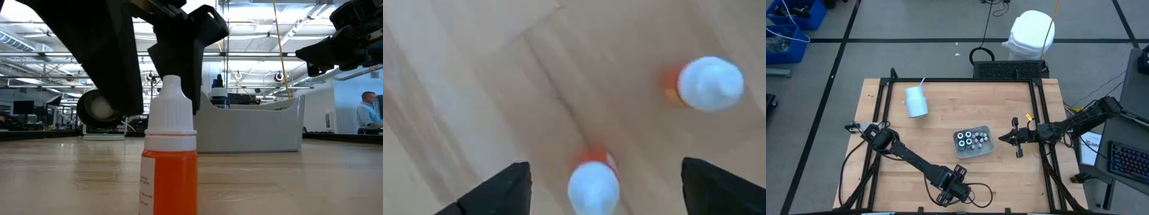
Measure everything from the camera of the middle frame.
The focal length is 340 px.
| gripper-frame in-plane TCP move to the orange bottle at (593, 188) | Left: 4 mm and down: 4 mm |
